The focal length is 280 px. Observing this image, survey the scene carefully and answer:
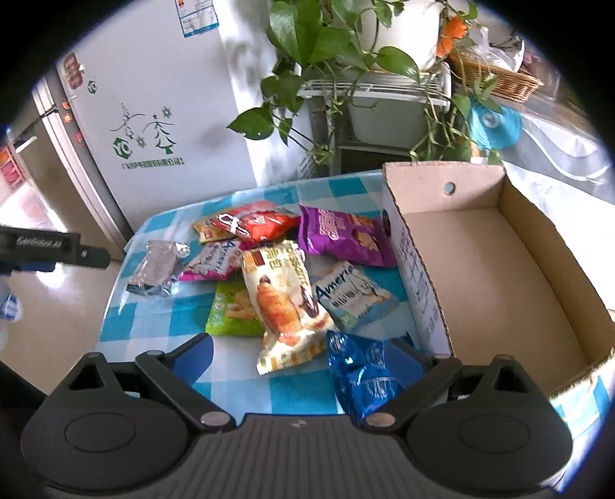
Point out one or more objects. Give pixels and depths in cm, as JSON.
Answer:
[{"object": "green pack", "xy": [231, 311], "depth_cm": 28.1}, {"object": "open cardboard box", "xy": [481, 269], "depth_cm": 27.9}, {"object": "blue foil bag", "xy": [365, 376], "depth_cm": 18.3}, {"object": "croissant bag", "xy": [285, 303], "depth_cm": 23.8}, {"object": "purple bag", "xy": [342, 238], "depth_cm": 30.1}, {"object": "checked tablecloth", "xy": [162, 319], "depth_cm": 30.2}]

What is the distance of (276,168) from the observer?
1.723 feet

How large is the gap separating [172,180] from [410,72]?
48.7cm

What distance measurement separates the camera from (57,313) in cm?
75.4

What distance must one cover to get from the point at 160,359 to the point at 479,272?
12.45 inches

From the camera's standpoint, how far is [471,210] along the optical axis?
13.59 inches

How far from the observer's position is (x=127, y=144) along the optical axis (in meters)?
0.507

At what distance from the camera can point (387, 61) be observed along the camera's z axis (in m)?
0.273

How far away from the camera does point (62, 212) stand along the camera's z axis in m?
0.818

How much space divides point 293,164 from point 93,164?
576 millimetres

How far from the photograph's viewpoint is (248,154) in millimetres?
439

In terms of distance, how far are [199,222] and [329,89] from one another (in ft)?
0.911

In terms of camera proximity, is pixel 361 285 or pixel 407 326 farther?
pixel 361 285

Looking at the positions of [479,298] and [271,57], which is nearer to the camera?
[479,298]

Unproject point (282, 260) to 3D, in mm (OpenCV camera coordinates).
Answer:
(-15, -1, 270)

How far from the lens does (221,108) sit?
1.261ft

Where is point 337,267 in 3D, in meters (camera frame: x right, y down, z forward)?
(0.042, 0.006, 0.306)
